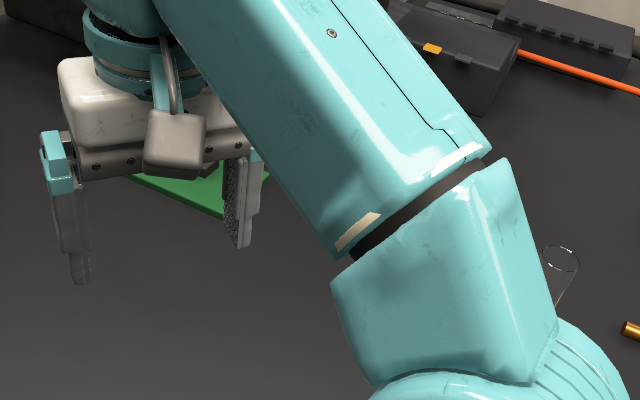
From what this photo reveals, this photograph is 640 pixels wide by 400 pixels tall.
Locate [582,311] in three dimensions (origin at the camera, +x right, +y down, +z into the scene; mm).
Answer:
(450, 191, 1043)

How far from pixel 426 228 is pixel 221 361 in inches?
28.33

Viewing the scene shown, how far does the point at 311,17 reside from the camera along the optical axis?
0.21 m

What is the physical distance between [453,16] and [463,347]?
1968mm

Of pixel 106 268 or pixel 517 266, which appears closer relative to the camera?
pixel 517 266

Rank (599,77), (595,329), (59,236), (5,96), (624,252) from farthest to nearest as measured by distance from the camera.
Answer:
(599,77), (5,96), (624,252), (595,329), (59,236)

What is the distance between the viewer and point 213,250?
1.03 meters

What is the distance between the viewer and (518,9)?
1.89 m

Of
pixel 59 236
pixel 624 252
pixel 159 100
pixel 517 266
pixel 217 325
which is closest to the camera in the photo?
pixel 517 266

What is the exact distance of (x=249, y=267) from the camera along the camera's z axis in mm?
1011

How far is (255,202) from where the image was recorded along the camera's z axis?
1.307 ft

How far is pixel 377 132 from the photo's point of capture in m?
0.20

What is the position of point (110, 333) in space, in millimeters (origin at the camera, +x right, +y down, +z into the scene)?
(-300, 191, 869)

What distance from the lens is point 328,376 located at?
86.5 centimetres

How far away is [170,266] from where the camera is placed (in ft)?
3.24

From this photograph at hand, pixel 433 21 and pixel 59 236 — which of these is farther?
pixel 433 21

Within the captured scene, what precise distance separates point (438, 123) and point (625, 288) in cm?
104.4

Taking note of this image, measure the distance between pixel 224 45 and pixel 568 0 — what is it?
207.56 inches

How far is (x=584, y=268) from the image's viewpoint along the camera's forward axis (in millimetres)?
1133

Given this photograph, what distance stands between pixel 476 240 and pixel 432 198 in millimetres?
21

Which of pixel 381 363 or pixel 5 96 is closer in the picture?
pixel 381 363

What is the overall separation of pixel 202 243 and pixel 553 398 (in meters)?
0.89

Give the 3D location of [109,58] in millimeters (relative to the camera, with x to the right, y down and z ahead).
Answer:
(-100, -67, 288)
